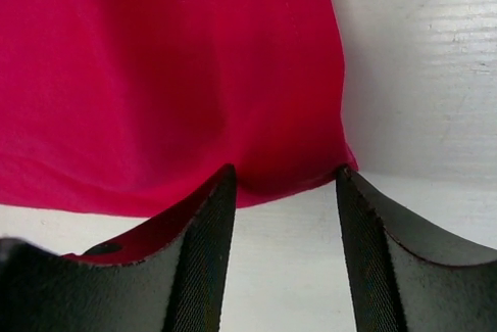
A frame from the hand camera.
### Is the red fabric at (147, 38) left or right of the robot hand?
left

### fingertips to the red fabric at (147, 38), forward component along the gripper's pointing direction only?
0.025 m

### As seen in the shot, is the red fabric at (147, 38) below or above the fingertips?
above

